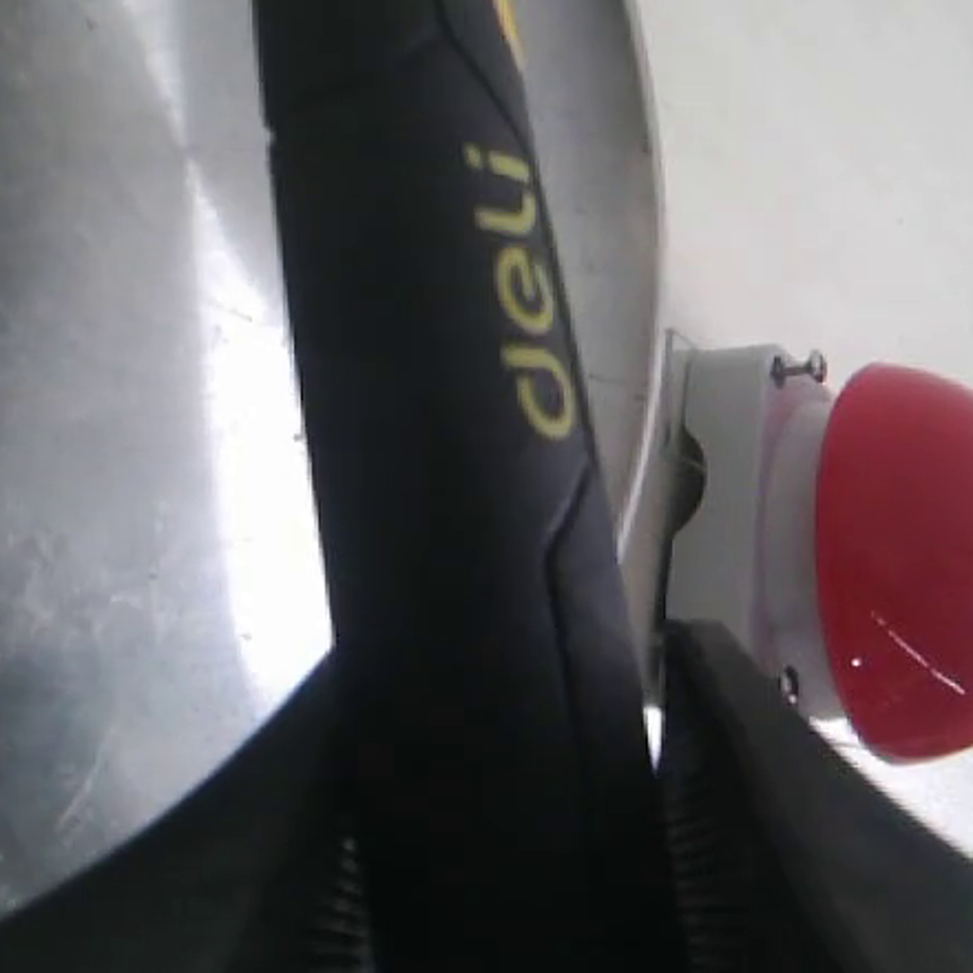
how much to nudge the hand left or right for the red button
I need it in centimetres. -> 8.3 to the right
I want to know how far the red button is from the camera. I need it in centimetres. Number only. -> 22.2
